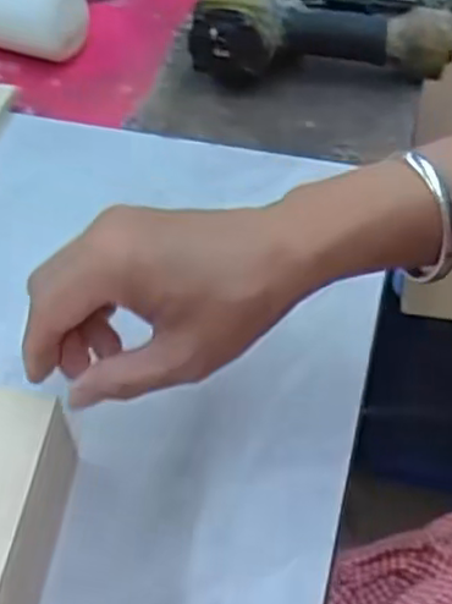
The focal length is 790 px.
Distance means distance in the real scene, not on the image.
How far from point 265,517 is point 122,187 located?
9.58 inches

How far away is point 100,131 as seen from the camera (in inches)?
22.11

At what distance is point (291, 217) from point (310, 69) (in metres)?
0.299

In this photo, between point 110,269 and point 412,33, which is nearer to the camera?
point 110,269

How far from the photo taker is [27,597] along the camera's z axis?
14.10 inches

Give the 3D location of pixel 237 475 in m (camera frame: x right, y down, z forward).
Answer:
(0.006, 0.087, 0.403)

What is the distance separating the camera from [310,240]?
1.087 feet

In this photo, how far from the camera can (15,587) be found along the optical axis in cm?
35.7

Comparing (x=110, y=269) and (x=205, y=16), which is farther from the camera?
(x=205, y=16)

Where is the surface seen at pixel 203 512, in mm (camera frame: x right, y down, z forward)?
(-11, 102, 391)

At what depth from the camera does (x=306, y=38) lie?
1.932 feet

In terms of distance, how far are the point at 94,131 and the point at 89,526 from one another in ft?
0.962

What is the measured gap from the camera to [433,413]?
95.0 cm

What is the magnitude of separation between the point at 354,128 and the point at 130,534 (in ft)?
1.111

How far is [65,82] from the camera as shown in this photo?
637 millimetres

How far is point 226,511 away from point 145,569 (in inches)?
1.83

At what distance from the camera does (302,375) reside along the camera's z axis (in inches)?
17.04

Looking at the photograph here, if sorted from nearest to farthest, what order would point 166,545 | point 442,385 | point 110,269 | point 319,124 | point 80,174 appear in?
point 110,269 → point 166,545 → point 80,174 → point 319,124 → point 442,385

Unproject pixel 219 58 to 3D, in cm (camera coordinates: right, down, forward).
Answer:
(-0.5, -18.6, 59.0)

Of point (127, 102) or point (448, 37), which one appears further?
point (127, 102)

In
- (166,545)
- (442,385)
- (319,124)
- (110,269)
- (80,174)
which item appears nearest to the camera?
(110,269)

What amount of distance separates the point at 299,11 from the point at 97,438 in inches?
14.51

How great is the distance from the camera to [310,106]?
0.596 metres
